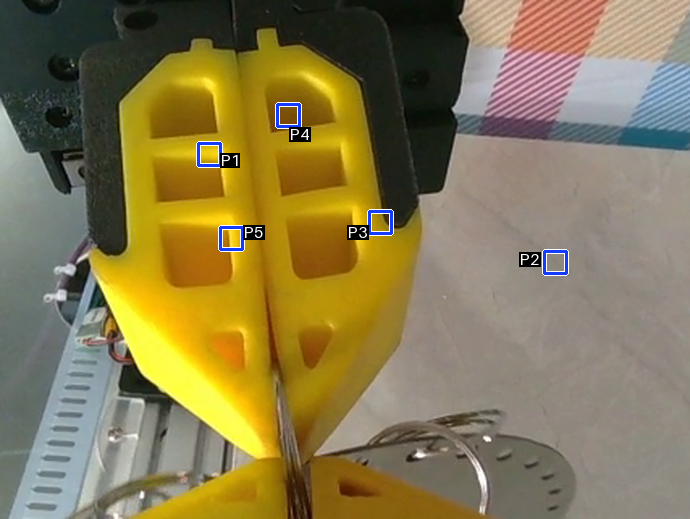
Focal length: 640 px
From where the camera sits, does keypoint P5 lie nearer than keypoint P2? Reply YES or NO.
YES

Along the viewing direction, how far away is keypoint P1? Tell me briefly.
Somewhere near 10 cm.

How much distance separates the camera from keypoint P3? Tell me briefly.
Maybe 10 cm.

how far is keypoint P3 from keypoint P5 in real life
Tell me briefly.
Around 2 cm, point to point.

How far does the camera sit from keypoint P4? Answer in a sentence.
Its depth is about 11 cm.

